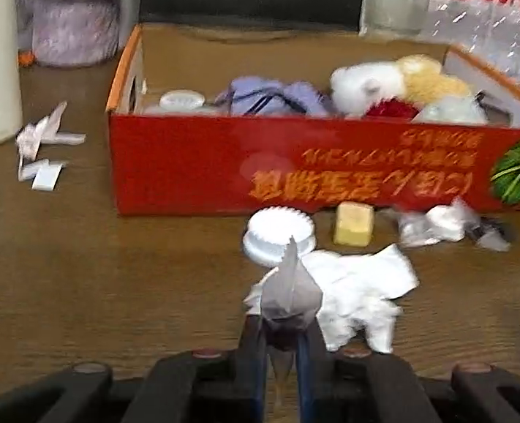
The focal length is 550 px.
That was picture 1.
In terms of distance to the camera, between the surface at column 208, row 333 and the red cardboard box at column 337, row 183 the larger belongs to the red cardboard box at column 337, row 183.
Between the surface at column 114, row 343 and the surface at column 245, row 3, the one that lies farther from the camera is the surface at column 245, row 3.
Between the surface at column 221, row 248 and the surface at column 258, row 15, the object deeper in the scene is the surface at column 258, row 15.
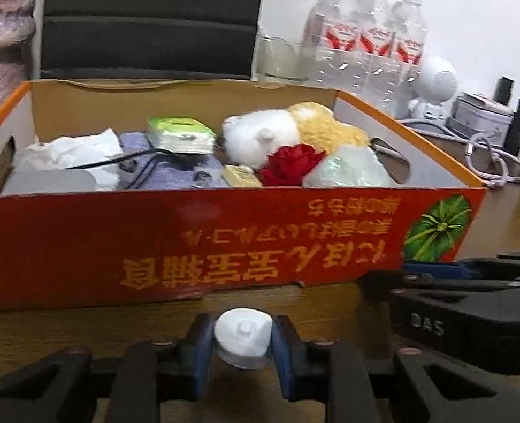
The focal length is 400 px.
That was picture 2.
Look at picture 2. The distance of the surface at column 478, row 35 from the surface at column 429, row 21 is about 12.4 centimetres.
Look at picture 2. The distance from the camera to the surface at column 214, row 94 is 38.0 centimetres.
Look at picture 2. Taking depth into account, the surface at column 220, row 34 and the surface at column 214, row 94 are 10.3 centimetres apart.
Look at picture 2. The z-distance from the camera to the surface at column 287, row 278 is 22.5 centimetres.
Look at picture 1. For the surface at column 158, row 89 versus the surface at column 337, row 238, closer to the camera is the surface at column 337, row 238.
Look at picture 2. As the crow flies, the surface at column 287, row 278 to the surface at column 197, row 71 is 31.4 centimetres.
